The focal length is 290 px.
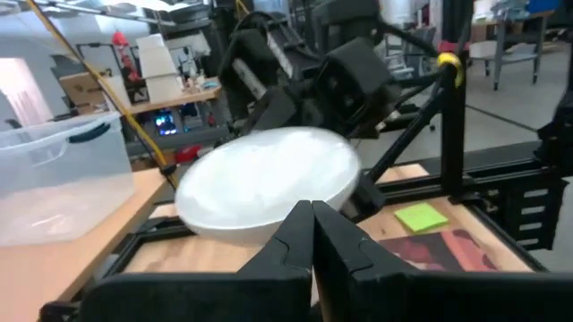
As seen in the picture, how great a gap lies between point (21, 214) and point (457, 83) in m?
1.00

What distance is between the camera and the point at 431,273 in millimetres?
36

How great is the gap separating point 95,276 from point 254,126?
596 mm

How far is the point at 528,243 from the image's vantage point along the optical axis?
63.8 centimetres

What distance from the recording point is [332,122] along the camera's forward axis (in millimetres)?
250

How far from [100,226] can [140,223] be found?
9.4cm

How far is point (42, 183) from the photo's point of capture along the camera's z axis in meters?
0.65

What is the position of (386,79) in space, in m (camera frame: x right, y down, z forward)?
(0.076, -0.064, 0.223)

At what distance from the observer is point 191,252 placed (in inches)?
24.25

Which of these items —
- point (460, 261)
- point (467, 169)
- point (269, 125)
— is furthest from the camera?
point (467, 169)

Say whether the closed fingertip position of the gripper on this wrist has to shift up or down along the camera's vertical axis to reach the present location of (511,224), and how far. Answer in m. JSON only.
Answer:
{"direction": "down", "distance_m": 0.116}

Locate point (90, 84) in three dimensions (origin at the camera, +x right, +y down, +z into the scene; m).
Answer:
(-1.289, -0.506, 1.869)

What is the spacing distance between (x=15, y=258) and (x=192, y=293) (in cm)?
92.9

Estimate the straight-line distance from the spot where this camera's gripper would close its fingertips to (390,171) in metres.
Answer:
0.72

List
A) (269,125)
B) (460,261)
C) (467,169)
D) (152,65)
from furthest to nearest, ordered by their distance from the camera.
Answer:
(152,65)
(467,169)
(460,261)
(269,125)

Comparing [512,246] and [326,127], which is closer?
[326,127]

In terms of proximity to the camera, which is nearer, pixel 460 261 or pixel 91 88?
pixel 460 261

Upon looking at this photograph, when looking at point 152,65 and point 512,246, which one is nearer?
point 512,246

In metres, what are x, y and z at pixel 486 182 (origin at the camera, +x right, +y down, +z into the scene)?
(0.416, 0.044, 0.602)

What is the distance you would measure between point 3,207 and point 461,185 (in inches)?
40.85

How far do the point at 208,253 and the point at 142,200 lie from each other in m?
0.36

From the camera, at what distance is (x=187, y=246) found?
640 mm

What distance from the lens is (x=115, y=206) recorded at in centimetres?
81.3

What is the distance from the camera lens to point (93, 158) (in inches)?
28.87

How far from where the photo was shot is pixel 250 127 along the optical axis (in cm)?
26.0

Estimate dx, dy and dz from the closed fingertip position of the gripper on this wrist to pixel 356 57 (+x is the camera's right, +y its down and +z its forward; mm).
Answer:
(43, -100, 113)

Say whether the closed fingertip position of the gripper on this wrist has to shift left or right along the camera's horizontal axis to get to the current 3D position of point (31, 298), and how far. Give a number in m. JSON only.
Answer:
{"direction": "left", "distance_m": 0.489}
